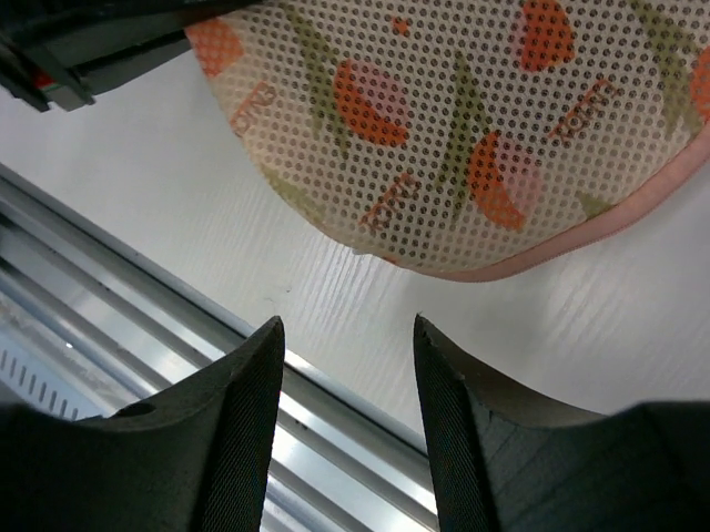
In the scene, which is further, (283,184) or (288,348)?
(288,348)

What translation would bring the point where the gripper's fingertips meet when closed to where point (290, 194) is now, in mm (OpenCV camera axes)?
(-18, -44, -9)

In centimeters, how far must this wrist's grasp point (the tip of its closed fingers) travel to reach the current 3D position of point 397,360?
6.6

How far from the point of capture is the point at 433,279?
195 mm

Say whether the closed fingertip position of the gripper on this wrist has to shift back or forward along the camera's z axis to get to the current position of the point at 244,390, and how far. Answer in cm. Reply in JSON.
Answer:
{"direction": "back", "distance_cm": 5.7}

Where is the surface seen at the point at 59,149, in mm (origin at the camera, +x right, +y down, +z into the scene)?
(-189, -76, 276)

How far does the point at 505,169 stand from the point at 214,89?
95 mm

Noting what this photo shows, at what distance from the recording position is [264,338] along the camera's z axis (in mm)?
123

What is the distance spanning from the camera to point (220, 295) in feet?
0.792

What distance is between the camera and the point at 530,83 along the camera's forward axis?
0.127 m

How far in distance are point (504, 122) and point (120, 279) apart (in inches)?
9.49

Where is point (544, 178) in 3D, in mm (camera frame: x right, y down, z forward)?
(58, -27, 130)

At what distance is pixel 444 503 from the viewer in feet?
0.333

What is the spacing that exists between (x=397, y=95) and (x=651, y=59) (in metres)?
0.072

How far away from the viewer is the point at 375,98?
0.439ft

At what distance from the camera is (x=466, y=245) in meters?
0.137

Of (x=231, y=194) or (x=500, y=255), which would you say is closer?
(x=500, y=255)

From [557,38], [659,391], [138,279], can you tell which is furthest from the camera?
[138,279]

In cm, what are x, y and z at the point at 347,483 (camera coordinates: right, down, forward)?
(-0.3, 11.1, 22.1)

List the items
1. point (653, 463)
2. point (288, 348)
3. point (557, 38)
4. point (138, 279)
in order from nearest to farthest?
point (653, 463), point (557, 38), point (288, 348), point (138, 279)

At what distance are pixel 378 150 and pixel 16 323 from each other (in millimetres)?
313

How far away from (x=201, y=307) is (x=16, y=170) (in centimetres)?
17.5

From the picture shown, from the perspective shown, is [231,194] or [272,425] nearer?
[272,425]

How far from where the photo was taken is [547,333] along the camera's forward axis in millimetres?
180

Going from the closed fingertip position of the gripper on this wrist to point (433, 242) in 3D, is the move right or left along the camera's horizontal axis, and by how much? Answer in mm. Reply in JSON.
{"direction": "right", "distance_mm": 27}

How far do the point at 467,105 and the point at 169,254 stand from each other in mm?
191

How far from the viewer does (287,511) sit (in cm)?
23.6
